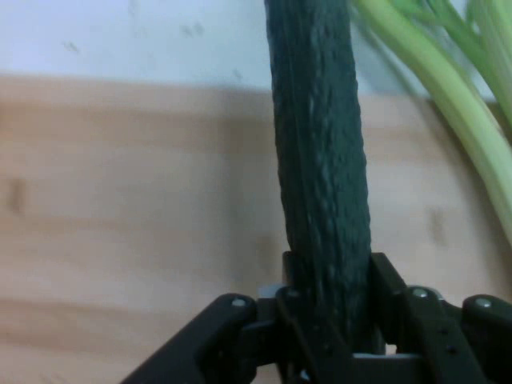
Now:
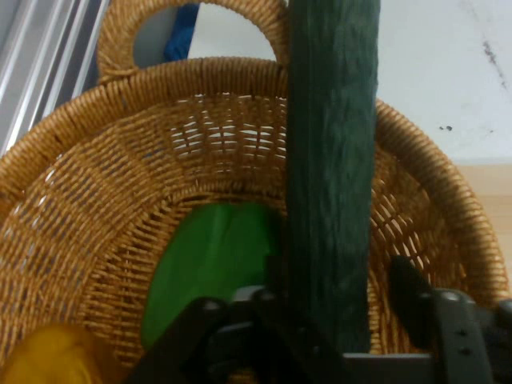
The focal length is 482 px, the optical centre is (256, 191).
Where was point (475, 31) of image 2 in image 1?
out of view
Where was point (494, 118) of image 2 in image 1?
[107, 37]
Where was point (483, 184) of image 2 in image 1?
[67, 94]
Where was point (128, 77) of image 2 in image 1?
out of view
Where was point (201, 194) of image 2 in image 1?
out of view
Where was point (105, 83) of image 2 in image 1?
out of view
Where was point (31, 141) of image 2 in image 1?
out of view
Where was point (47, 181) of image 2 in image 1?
out of view
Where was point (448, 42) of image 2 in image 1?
out of view
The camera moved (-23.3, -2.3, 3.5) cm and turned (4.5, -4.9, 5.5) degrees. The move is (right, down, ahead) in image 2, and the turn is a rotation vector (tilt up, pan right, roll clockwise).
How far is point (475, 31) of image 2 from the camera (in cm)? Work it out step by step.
Same point in image 1: out of view, so can't triangulate
Depth by eye ≈ 34.0 cm
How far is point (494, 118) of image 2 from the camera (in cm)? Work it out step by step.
Same point in image 1: (107, 37)
Lens distortion: small
With the camera's turn undone = (107, 37) rotated by (-4.5, 4.9, -5.5) degrees = (142, 93)
Shift in x = 142 - 494 = -352 px
Pixels from centre = 142 - 256 = -114 px
Depth = (focal length · move right - pixels from centre · move ahead) / shift = (482 · (-23.3) - (-114) · 3.5) / (-352) = (-11230.6 - (-399)) / (-352) = -10831.6 / (-352) = 30.8 cm
